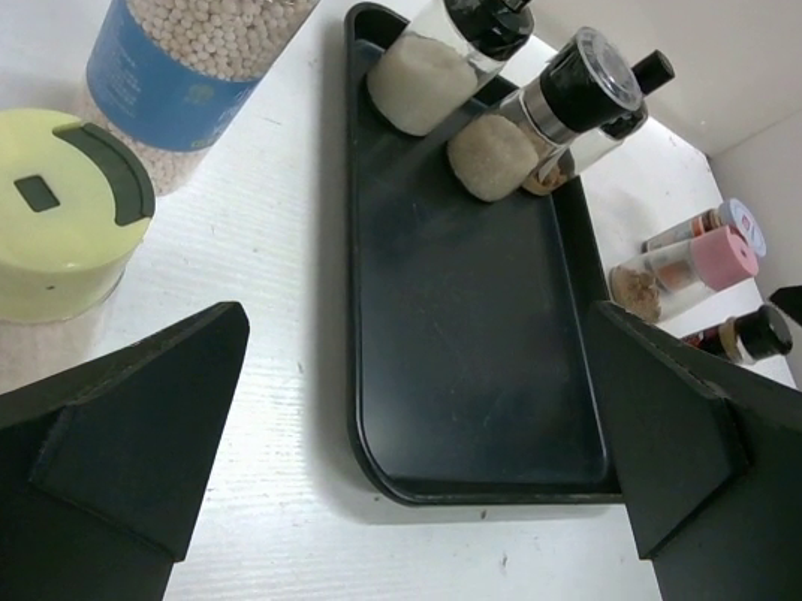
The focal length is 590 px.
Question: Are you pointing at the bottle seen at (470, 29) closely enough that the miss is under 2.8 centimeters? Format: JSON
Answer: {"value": false}

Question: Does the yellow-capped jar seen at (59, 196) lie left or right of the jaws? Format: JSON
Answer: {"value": "left"}

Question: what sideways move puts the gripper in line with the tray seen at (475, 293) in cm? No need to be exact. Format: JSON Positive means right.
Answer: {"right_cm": 3}

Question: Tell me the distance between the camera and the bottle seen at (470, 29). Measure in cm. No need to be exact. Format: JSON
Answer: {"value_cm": 35}

